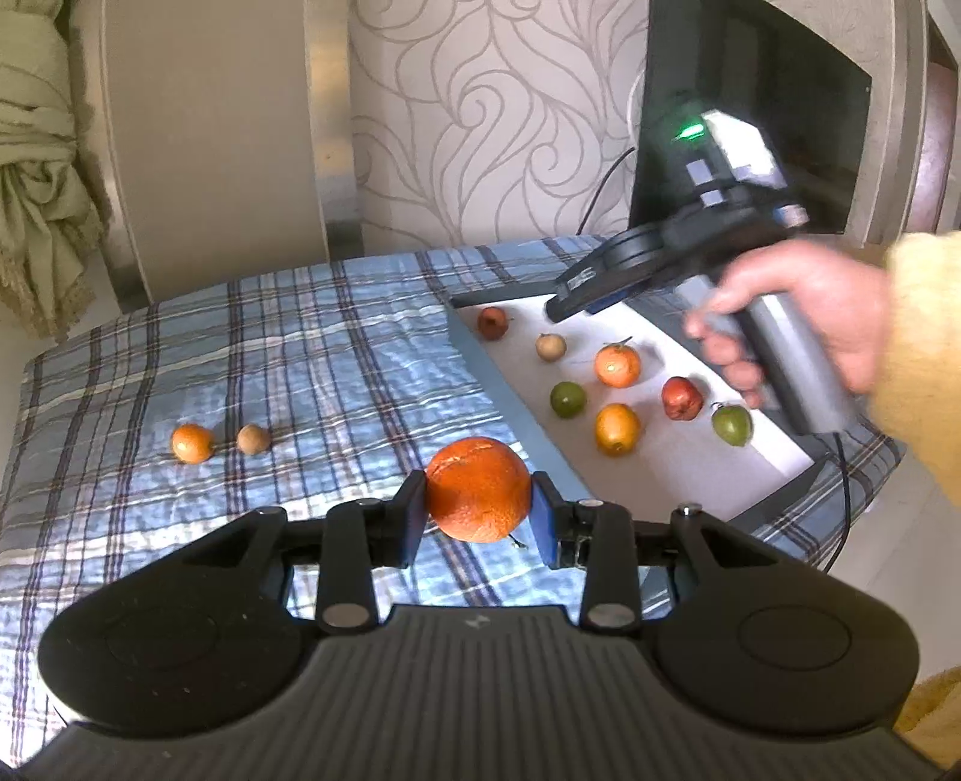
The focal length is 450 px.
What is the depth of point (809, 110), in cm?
69.8
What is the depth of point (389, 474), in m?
0.297
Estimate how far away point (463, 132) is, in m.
0.623
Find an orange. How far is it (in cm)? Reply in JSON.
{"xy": [478, 483], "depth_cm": 13.8}
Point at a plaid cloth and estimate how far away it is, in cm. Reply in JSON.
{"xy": [338, 356], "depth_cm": 40.8}
